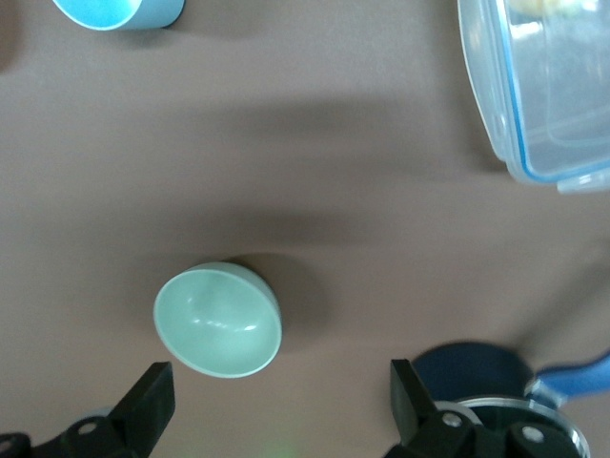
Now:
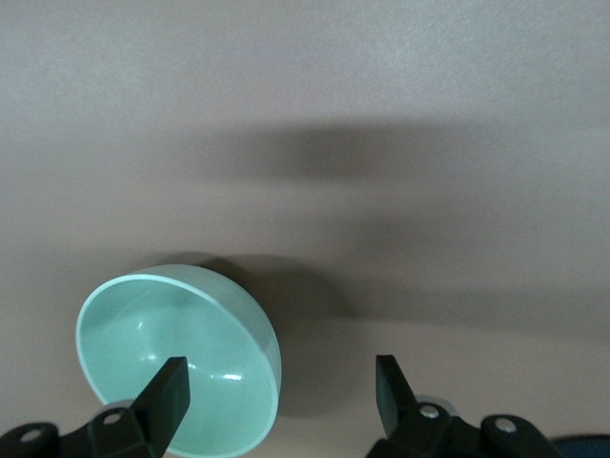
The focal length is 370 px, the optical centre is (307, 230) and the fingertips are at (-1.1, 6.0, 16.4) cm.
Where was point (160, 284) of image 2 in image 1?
[201, 274]
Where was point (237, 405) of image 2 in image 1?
[253, 344]
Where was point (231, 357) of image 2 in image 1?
[249, 316]
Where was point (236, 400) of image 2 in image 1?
[253, 341]
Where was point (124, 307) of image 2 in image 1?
[179, 291]
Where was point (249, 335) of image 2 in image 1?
[262, 296]
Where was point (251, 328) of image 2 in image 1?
[263, 291]
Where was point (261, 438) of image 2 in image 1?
[270, 360]
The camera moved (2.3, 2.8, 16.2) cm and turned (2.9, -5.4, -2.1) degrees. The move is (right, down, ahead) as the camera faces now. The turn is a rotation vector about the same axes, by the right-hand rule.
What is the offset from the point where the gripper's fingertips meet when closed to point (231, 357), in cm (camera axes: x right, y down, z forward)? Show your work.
In image 1: (249, 316)
Lens distortion: small
With the camera's turn undone = (249, 316) rotated by (-2.9, 5.4, 2.1) degrees = (280, 333)
Shift in x = 280 - 231 = 49 px
Pixels from centre = 280 - 307 = -27 px
Depth = (focal length * move right - pixels from centre * move ahead) / shift = (370 * 2.3 - (-27) * 16.2) / 49 = (851 - (-437.4)) / 49 = 1288.4 / 49 = 26.3 cm
Right of the camera = (x - centre x) * depth / focal length = (231 - 307) * 26.3 / 370 = -5.4 cm
Down from the camera = (y - centre y) * depth / focal length = (357 - 230) * 26.3 / 370 = 9.0 cm
From the fingertips = (right, down, depth) - fingertips = (-5.4, 9.0, 26.3) - (-1.1, 6.0, 16.4) = (-4.3, 3.0, 9.9) cm
Would closing now pinch that exact spot? no
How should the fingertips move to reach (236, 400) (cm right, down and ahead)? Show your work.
In image 1: (253, 341)
Lens distortion: small
With the camera's turn undone = (253, 341) rotated by (-2.9, 5.4, 2.1) degrees = (283, 359)
Shift in x = 283 - 236 = 47 px
Pixels from centre = 283 - 307 = -24 px
Depth = (focal length * move right - pixels from centre * move ahead) / shift = (370 * 2.3 - (-24) * 16.2) / 47 = (851 - (-388.8)) / 47 = 1239.8 / 47 = 26.4 cm
Right of the camera = (x - centre x) * depth / focal length = (236 - 307) * 26.4 / 370 = -5.1 cm
Down from the camera = (y - centre y) * depth / focal length = (400 - 230) * 26.4 / 370 = 12.1 cm
From the fingertips = (right, down, depth) - fingertips = (-5.1, 12.1, 26.4) - (-1.1, 6.0, 16.4) = (-4.0, 6.1, 10.0) cm
Would closing now pinch that exact spot? no
